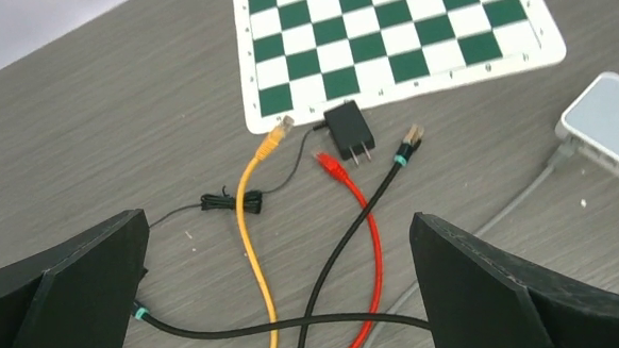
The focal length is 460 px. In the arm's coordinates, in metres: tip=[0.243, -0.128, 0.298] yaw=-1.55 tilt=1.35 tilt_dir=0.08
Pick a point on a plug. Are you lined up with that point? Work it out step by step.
Plug: at (350, 132)
Where the gripper would land, going straight down: (359, 329)
Error right in the image ≈ 0.007 m
Error up in the image ≈ 0.179 m
Image right, in the arm's axes = (cos(yaw), sin(yaw)) = (cos(-1.55), sin(-1.55)) = (0.021, -1.000)
Image up, in the arm's axes = (-sin(yaw), cos(yaw)) = (1.000, 0.021)
Move = error right · image right + error up · image up = 0.007 · (0.021, -1.000) + 0.179 · (1.000, 0.021) = (0.179, -0.003) m
Target = tip + move = (0.243, -0.128) + (0.179, -0.003) = (0.422, -0.131) m
Distance to move = √(0.179² + (-0.003)²) = 0.179 m
Lined up (within 0.02 m)? 0.179 ≥ 0.02, so no
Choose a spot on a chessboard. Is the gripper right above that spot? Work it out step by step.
Chessboard: at (390, 10)
Where the gripper would land, going straight down: (359, 329)
Error right in the image ≈ 0.062 m
Error up in the image ≈ 0.342 m
Image right, in the arm's axes = (cos(yaw), sin(yaw)) = (cos(-1.55), sin(-1.55)) = (0.021, -1.000)
Image up, in the arm's axes = (-sin(yaw), cos(yaw)) = (1.000, 0.021)
Move = error right · image right + error up · image up = 0.062 · (0.021, -1.000) + 0.342 · (1.000, 0.021) = (0.343, -0.055) m
Target = tip + move = (0.243, -0.128) + (0.343, -0.055) = (0.586, -0.183) m
Distance to move = √(0.343² + (-0.055)²) = 0.347 m
Lined up (within 0.02 m)? 0.347 ≥ 0.02, so no
